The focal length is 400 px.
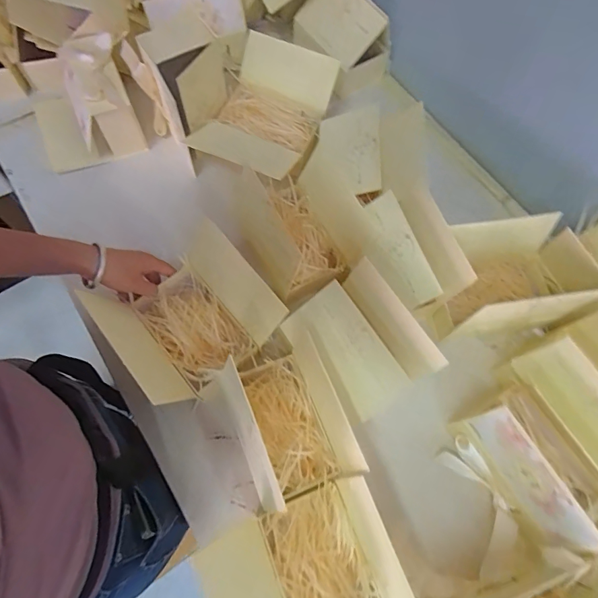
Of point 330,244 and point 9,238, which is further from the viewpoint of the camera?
point 330,244

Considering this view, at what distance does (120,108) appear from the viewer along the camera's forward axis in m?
0.607

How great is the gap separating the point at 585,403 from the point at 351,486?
0.918 feet

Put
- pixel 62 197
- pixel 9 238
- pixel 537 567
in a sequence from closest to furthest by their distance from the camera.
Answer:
pixel 9 238
pixel 537 567
pixel 62 197

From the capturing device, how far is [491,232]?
1.786 ft

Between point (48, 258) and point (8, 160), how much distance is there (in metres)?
0.363

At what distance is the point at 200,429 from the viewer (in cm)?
53.8

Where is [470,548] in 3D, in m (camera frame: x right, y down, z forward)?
(0.208, 0.303, 0.492)

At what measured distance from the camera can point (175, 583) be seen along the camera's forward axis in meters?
1.058

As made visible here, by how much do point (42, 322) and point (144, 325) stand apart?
0.593m

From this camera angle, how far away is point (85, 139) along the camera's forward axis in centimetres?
66.9

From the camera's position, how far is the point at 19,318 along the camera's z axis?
94.0 cm

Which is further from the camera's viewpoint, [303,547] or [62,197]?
[62,197]

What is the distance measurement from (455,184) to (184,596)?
1182mm

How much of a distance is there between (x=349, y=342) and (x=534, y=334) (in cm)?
32.1

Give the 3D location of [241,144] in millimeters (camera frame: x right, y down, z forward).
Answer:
(-89, -239, 625)

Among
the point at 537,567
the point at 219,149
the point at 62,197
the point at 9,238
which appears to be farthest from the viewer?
the point at 62,197

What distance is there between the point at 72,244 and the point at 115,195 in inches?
9.39

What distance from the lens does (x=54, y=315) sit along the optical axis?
971 mm

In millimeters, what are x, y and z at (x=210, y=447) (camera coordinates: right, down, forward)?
(-117, 196, 533)

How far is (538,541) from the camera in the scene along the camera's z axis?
476 millimetres

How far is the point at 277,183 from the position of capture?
619 mm

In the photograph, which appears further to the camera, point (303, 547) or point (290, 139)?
point (290, 139)
